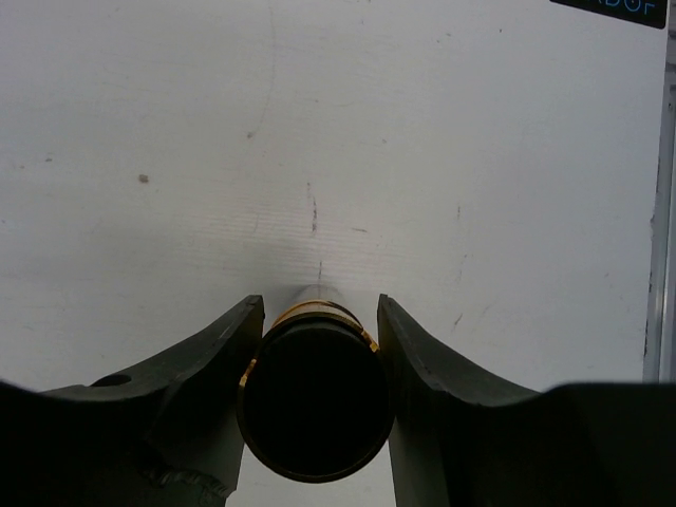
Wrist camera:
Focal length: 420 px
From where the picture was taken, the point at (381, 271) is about 0.291 m away.
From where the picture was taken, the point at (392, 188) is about 0.293 m away.
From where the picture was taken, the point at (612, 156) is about 0.329 m away.
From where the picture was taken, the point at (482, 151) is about 0.307 m away.
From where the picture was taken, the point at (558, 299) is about 0.317 m away.
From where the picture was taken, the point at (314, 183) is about 0.283 m away.
